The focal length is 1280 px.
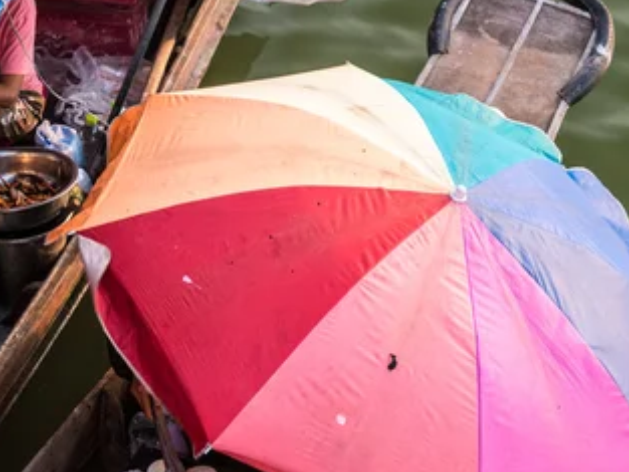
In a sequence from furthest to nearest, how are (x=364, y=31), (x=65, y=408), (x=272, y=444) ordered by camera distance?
(x=364, y=31) → (x=65, y=408) → (x=272, y=444)

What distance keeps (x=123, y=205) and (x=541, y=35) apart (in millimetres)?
3372

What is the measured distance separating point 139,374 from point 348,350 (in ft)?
2.09

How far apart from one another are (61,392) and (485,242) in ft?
8.00

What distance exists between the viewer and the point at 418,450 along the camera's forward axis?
12.1ft

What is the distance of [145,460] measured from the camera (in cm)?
450

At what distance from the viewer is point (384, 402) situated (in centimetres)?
371

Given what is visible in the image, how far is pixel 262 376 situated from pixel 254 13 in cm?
429

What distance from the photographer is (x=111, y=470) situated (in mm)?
4712

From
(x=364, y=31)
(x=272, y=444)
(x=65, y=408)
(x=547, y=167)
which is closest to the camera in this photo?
(x=272, y=444)

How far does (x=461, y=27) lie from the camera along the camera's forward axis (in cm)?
672

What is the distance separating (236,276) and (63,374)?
2087mm

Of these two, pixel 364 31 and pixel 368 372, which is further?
pixel 364 31

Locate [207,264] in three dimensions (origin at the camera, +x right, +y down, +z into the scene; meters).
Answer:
(-0.32, 0.09, 3.87)

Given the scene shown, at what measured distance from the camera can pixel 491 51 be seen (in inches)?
260

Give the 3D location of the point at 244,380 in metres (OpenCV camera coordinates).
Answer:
(-0.21, 0.42, 3.72)

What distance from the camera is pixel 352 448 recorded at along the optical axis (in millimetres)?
3669

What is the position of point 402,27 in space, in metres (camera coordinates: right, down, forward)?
(0.53, -1.25, 7.69)

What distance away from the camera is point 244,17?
7611mm

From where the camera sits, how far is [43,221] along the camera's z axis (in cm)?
516

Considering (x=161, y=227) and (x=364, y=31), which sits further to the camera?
(x=364, y=31)

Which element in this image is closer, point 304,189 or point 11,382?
point 304,189

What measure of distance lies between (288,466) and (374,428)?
0.27 m
